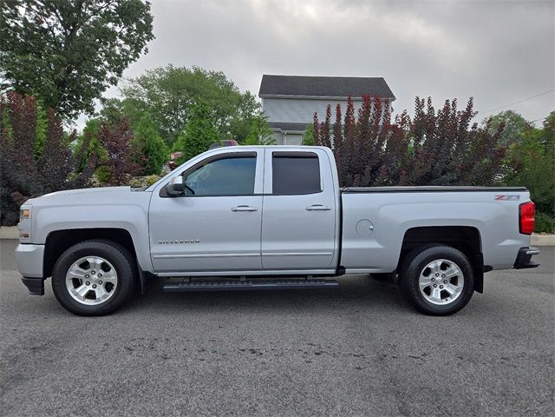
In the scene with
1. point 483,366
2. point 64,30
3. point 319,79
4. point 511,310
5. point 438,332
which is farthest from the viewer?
point 319,79

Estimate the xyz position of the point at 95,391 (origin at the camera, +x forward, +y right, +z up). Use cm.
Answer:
(269, -136, -137)

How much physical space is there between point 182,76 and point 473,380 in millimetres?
40919

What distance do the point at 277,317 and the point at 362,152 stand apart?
601 centimetres

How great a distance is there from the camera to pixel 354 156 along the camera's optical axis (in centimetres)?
908

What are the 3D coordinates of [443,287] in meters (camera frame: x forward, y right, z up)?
(4.25, 1.96, -0.93)

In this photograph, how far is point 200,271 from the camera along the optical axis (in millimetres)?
4203

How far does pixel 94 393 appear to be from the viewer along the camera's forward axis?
2.67 metres

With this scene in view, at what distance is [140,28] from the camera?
82.4ft

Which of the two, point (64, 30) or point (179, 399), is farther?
point (64, 30)

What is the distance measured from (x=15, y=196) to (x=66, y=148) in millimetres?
1672

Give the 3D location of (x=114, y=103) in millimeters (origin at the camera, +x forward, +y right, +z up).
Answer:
(38250, -17385, 11114)

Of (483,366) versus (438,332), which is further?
(438,332)

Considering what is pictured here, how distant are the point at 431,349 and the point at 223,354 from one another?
1.97 m

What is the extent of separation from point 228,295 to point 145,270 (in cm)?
126

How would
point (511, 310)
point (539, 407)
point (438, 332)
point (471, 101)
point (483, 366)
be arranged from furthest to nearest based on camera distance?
point (471, 101), point (511, 310), point (438, 332), point (483, 366), point (539, 407)

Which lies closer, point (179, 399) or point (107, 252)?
point (179, 399)

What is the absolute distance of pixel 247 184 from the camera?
4254 millimetres

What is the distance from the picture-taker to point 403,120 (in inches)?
363

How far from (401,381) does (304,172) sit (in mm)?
2444

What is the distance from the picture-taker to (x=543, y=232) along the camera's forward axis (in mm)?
9727

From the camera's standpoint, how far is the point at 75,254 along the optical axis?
13.2 ft

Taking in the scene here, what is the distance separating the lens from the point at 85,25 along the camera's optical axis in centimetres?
2284
